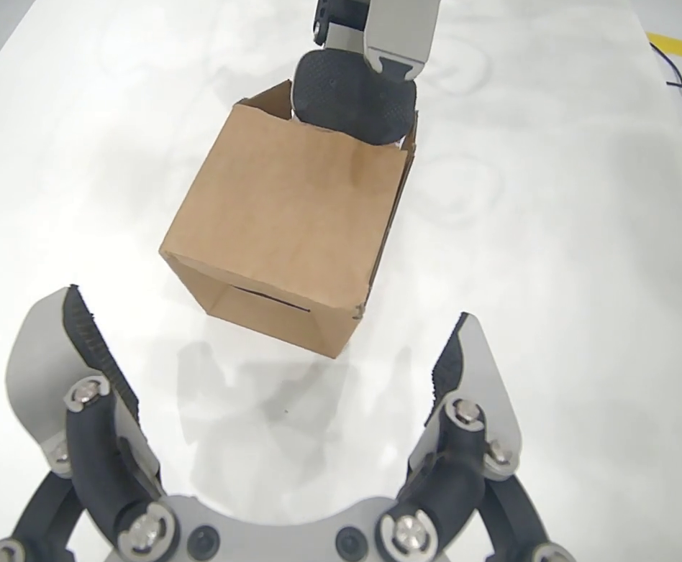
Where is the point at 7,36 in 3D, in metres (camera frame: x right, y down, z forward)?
(-1.284, -0.977, 1.111)

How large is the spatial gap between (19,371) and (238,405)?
12.6cm

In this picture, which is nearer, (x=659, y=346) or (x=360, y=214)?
(x=360, y=214)

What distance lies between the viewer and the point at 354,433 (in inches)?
7.16

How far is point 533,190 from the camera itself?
26.3cm

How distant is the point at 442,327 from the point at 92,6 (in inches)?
16.38

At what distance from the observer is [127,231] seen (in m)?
0.208

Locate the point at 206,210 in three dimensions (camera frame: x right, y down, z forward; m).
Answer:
(-0.054, -0.029, 0.134)

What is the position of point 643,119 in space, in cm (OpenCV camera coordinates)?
(24.5, -13.1, 30.8)

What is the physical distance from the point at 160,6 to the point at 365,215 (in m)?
0.324

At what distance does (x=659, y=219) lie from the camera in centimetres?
27.0

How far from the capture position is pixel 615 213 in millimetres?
266

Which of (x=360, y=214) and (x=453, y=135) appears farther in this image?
(x=453, y=135)

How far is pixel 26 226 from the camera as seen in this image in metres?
0.198

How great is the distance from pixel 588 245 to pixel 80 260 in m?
0.333

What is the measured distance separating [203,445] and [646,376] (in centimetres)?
26.0

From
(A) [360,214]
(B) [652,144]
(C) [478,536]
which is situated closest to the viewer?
(A) [360,214]

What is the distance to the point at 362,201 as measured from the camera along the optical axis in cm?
14.5

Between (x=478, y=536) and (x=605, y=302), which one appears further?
(x=605, y=302)

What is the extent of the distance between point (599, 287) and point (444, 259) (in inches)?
3.96

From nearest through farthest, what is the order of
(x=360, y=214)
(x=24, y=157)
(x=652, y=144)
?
(x=360, y=214) < (x=24, y=157) < (x=652, y=144)

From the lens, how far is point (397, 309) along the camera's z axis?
0.214 m

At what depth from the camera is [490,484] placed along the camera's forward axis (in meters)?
0.081
